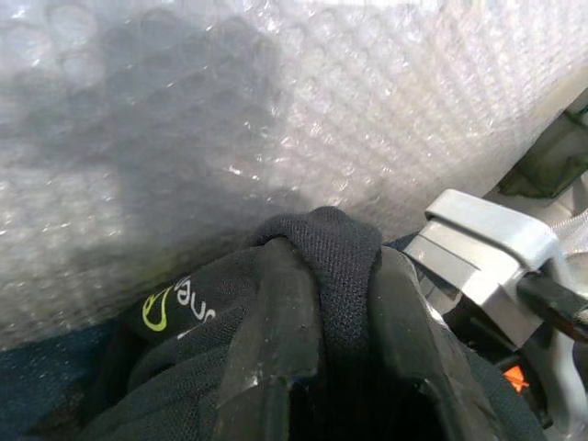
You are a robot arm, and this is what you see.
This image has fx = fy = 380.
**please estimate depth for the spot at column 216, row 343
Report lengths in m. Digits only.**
0.098

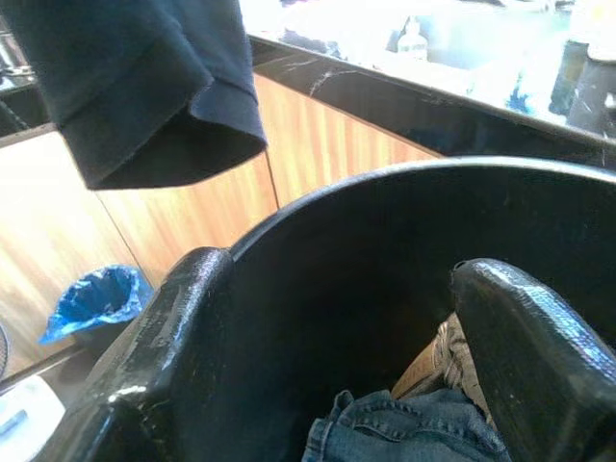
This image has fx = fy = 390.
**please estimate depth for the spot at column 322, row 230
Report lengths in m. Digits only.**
0.280

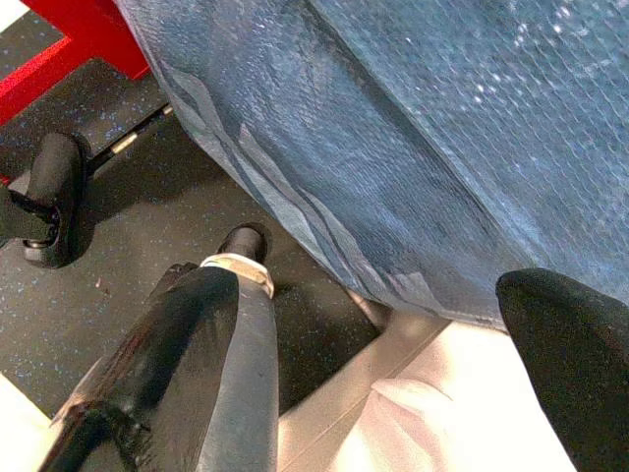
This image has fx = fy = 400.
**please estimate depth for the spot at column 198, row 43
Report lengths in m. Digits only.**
0.212

